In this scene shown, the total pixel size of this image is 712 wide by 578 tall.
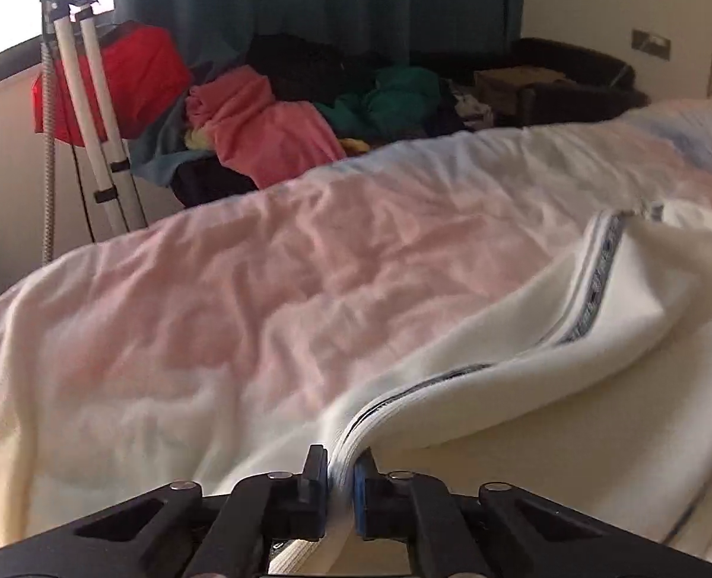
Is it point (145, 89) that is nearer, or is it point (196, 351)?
point (196, 351)

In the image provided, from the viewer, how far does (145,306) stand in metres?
0.28

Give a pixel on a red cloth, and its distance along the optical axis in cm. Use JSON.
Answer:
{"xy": [142, 80], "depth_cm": 87.8}

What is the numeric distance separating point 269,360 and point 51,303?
170mm

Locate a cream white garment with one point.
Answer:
(603, 364)

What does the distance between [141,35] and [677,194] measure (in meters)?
1.10

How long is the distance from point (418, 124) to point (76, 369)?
3.293 ft

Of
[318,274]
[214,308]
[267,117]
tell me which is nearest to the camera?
[214,308]

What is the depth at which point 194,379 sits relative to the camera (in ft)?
0.80

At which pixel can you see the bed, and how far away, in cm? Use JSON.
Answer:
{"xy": [193, 316], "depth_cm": 28.1}

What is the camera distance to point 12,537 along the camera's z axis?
14.4 cm

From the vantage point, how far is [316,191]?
410 millimetres

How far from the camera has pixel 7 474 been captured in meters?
0.17

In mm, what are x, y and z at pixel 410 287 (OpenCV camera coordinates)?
(40, -1, 320)

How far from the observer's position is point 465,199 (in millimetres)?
422

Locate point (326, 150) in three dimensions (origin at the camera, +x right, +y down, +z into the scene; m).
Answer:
(-0.067, -0.322, 0.995)

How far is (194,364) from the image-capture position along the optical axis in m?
0.25

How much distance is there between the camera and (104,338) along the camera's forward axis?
0.826 feet

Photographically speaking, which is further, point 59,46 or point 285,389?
point 59,46

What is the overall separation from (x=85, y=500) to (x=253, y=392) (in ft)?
0.37
